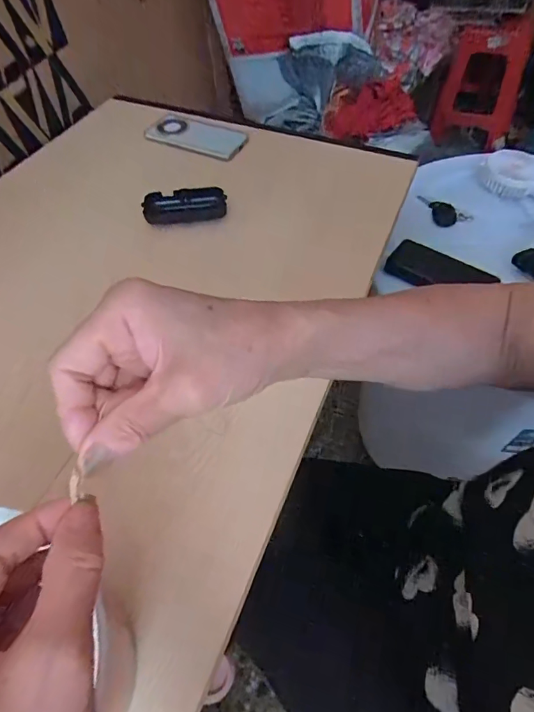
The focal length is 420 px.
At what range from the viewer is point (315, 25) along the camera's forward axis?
1.182 meters

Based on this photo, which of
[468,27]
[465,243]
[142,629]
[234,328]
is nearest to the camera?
[234,328]

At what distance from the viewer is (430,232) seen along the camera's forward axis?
0.715m

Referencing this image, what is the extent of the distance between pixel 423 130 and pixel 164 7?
0.732 metres

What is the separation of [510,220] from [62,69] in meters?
0.869

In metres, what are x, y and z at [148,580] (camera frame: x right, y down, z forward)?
(-0.095, 0.179, 0.338)

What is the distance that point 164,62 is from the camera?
1199mm

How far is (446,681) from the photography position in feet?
1.064

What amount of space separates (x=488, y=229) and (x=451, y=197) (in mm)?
102

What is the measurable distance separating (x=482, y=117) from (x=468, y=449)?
2.079 m

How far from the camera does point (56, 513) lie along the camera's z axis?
191 millimetres

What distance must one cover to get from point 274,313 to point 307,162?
563 mm

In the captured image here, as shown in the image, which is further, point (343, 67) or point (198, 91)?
point (198, 91)

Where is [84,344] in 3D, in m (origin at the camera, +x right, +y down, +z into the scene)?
(-0.085, -0.005, 0.198)

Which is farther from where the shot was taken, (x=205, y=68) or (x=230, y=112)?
(x=230, y=112)

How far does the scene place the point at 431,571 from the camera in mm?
385

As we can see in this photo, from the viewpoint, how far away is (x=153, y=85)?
4.234 ft

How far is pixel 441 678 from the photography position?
12.94 inches

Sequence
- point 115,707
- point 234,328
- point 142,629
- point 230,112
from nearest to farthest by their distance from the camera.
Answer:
point 234,328
point 115,707
point 142,629
point 230,112

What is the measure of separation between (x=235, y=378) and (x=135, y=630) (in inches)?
9.37

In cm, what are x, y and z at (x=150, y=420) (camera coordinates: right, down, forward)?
(-5.4, 3.0, 19.5)

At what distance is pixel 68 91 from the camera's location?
823 mm

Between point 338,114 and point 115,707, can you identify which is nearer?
point 115,707
